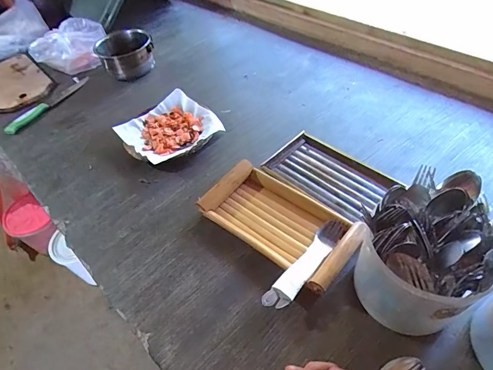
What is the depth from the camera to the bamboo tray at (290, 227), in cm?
54.9
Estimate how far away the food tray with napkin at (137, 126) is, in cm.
73.0
